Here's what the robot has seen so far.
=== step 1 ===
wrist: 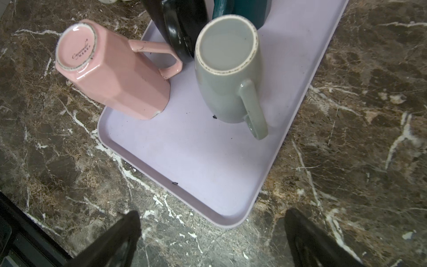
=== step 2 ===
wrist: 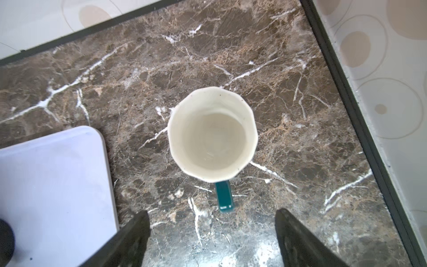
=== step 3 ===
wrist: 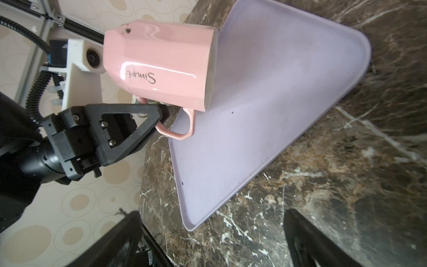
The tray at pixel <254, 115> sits 227 mm from the camera.
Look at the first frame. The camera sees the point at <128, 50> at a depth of 160 mm.
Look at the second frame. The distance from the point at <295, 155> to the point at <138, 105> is 278 mm.
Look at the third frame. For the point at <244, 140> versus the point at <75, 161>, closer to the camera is the point at <75, 161>.
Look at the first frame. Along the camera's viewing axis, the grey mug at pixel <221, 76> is 121 mm out.
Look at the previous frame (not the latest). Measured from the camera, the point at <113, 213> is 240 mm away.
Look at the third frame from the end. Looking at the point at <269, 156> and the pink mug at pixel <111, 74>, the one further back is the point at <269, 156>.
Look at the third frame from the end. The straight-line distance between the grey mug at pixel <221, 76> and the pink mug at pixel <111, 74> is 112 mm.
